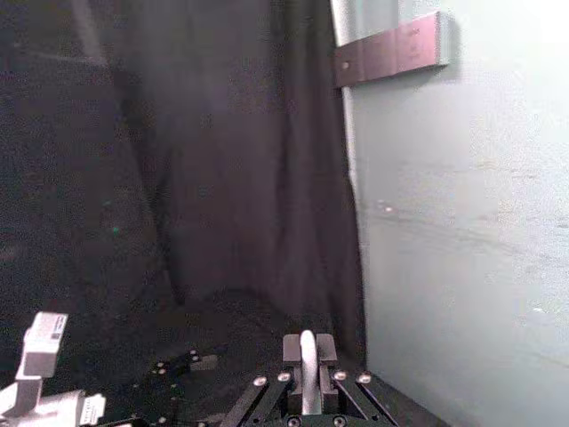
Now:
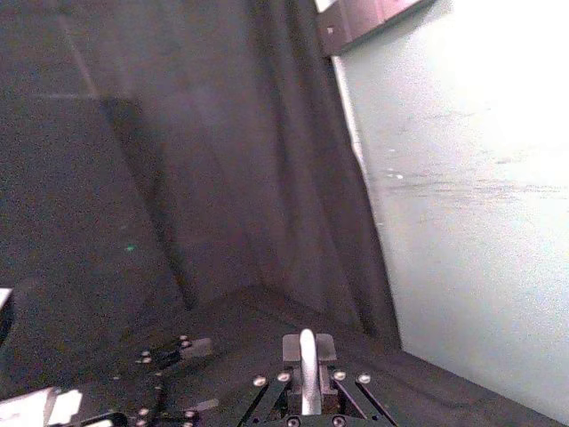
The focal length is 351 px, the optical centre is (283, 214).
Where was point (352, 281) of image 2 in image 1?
[331, 295]
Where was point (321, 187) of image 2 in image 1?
[315, 206]
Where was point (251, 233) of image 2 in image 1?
[245, 241]
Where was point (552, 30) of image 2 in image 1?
[538, 120]
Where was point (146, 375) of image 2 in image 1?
[161, 385]
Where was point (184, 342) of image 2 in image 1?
[194, 357]
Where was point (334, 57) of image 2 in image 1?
[345, 88]
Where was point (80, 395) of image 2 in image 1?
[104, 399]
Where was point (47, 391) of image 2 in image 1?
[76, 394]
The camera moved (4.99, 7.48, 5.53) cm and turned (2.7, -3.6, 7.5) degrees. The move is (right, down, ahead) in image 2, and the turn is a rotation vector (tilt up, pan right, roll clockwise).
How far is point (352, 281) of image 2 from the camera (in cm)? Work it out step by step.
Same point in image 1: (331, 295)
Lens distortion: small
With the camera's turn undone = (331, 295) rotated by (-2.7, 3.6, -7.5) degrees = (366, 305)
Disparity in y = 305 − 281 = 24 px
Pixels from centre = 305 − 214 = 91 px
Depth = (focal length × move down − pixels from centre × move ahead) ÷ disparity = (351 × 7.48 − 91 × 5.53) ÷ 24 = (2625.48 − 503.23) ÷ 24 = 2122.25 ÷ 24 = 88.4 cm
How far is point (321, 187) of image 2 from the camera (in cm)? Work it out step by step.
Same point in image 1: (315, 206)
Lens distortion: small
With the camera's turn undone = (315, 206) rotated by (-2.7, 3.6, -7.5) degrees = (337, 217)
Disparity in y = 217 − 187 = 30 px
Pixels from centre = 217 − 214 = 3 px
Depth = (focal length × move down − pixels from centre × move ahead) ÷ disparity = (351 × 7.48 − 3 × 5.53) ÷ 30 = (2625.48 − 16.59) ÷ 30 = 2608.89 ÷ 30 = 87.0 cm
